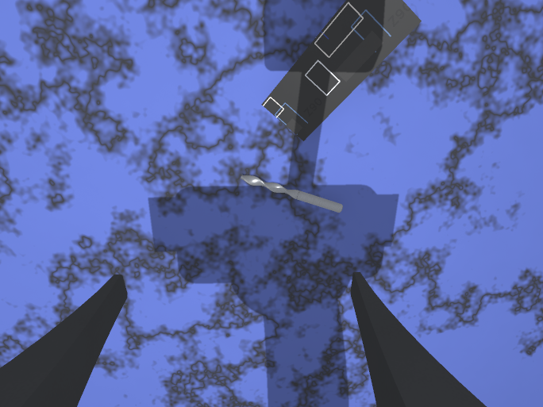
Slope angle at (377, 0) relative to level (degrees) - 21 degrees
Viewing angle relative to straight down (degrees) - 18 degrees
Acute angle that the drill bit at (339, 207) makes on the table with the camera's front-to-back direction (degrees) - 67 degrees
